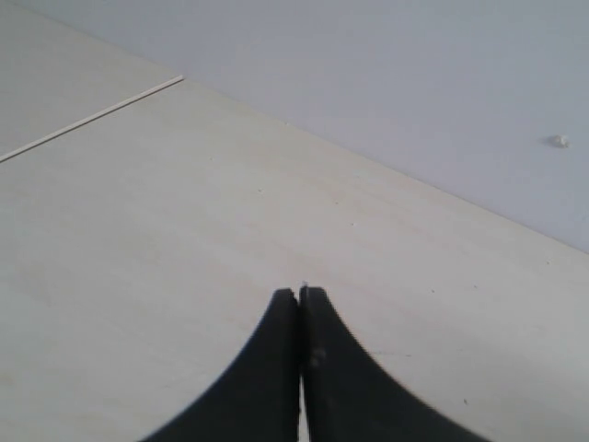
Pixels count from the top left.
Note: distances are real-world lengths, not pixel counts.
distance from the point at (251, 261) to the point at (443, 82) is roughly 0.336 metres
The depth of the point at (98, 187) is 0.426 metres.
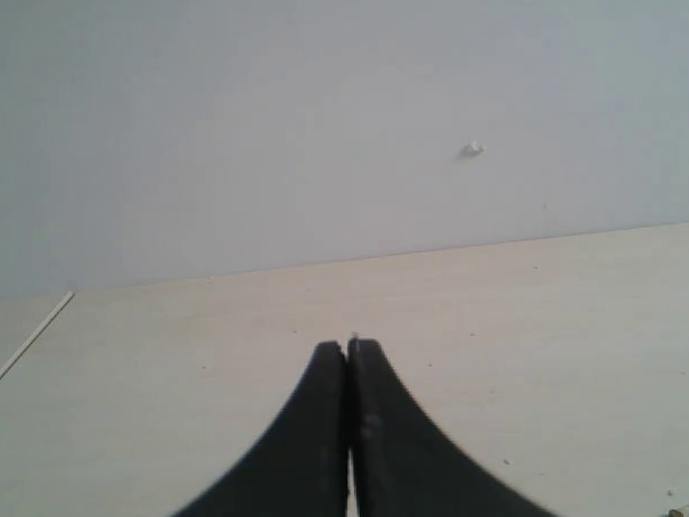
distance from the point at (249, 231) to the point at (522, 290) is roughly 0.327 metres
The depth of the point at (368, 438) is 0.081 metres.
